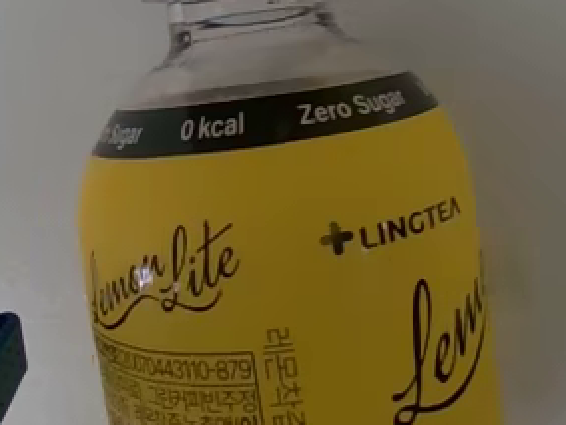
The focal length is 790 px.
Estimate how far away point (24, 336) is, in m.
0.176
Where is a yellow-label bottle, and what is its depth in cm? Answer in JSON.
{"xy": [307, 398], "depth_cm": 9.9}
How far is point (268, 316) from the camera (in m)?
0.098
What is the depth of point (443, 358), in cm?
10.5
